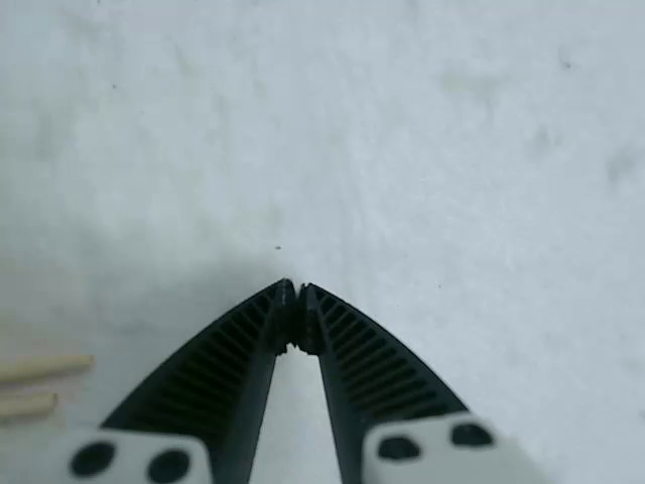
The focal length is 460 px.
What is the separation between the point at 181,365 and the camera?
9.5 centimetres

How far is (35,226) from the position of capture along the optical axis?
12.0cm

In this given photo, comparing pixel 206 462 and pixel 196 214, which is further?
pixel 196 214

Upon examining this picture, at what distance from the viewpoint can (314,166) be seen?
134mm

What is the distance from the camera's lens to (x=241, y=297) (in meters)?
0.129

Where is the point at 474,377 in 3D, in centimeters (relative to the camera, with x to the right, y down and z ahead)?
(4.8, 4.4, 14.1)

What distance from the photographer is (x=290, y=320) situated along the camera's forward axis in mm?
119

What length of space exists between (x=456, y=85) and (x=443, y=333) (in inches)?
3.01

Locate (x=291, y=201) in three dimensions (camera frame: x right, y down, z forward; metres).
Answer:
(-0.007, -0.010, 0.132)

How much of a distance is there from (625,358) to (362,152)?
110 millimetres

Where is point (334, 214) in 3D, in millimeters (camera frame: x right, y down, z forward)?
(5, -6, 135)

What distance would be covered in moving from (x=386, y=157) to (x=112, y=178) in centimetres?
7.8

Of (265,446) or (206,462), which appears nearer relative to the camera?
(206,462)

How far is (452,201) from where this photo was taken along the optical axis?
141 mm

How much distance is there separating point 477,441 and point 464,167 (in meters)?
0.088

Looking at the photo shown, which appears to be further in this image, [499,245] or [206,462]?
[499,245]

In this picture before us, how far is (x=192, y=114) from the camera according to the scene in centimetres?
12.8

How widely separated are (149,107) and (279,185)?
1.62 inches

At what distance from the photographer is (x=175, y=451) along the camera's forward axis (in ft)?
0.240

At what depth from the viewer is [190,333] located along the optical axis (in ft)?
0.416

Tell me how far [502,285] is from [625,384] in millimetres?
55
